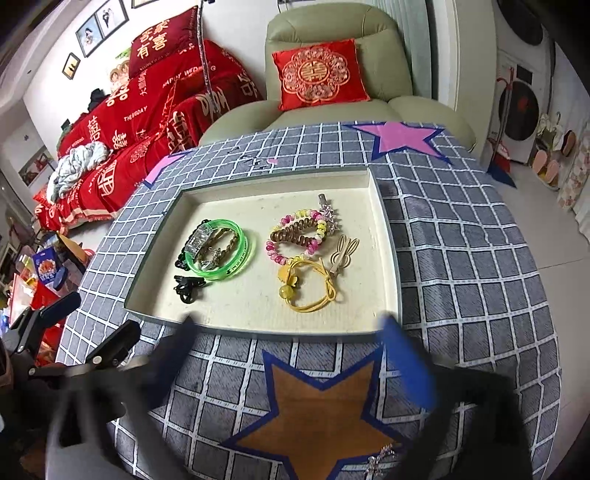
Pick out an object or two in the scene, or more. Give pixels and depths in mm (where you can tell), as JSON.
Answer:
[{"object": "silver star clip", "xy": [328, 214], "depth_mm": 259}, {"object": "cream tray", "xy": [257, 326]}, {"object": "green bangle", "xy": [242, 254]}, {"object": "orange star", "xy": [313, 417], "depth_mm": 148}, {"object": "rabbit clip", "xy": [343, 254], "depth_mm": 232}, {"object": "yellow hair tie", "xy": [309, 286]}]

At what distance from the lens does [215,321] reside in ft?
0.712

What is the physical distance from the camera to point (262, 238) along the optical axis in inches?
10.63

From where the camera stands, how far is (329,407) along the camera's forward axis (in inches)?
5.96

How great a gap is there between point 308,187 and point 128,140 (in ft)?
6.198

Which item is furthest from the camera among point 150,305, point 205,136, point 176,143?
point 176,143

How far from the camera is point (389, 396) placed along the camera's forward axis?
145 mm

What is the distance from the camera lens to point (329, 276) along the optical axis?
8.38 inches

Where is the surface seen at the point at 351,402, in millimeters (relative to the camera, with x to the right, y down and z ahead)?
(51, 122, 150)

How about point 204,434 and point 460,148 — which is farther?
point 460,148

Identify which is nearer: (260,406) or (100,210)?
(260,406)

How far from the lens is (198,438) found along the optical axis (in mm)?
145

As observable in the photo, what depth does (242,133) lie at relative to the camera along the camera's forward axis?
710 mm

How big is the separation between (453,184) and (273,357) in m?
0.340

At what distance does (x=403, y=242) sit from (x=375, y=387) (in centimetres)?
15.4

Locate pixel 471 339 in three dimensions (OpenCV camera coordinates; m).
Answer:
(0.171, 0.082, 0.149)

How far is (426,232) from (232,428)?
286 millimetres

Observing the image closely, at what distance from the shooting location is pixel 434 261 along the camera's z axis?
8.03 inches
